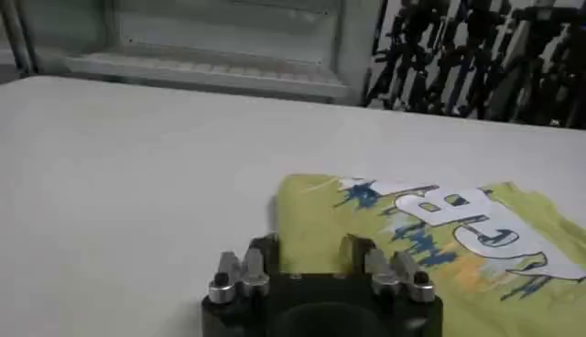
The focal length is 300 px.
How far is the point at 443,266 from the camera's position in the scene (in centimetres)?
22.7

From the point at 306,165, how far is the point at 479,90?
50.50 inches

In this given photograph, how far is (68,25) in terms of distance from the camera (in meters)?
0.949

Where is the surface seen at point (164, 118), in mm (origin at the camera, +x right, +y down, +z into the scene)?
(-187, -77, 435)

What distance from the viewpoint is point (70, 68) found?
3.023ft

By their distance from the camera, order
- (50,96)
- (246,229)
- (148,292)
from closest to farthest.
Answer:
1. (148,292)
2. (246,229)
3. (50,96)

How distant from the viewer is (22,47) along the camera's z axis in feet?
2.613

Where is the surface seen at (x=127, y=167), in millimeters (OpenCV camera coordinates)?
(-171, -5, 309)

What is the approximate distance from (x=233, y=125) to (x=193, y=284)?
0.283 meters

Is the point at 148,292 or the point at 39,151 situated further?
the point at 39,151

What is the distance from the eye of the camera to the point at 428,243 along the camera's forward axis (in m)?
0.246

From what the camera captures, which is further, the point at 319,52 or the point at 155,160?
the point at 319,52

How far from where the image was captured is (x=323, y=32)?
127.4 centimetres

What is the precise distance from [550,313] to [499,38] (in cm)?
156.3

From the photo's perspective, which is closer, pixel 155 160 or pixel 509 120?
pixel 155 160

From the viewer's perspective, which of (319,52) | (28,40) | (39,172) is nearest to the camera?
(39,172)

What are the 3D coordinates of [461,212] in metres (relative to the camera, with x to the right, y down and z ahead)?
(0.158, 0.038, 0.283)

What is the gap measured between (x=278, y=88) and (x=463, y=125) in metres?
0.589

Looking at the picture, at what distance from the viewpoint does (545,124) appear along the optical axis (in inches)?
45.82

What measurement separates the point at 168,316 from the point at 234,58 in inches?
46.39

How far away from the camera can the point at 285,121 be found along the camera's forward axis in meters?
0.487

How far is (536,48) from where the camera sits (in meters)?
1.204

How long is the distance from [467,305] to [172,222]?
22.4 centimetres
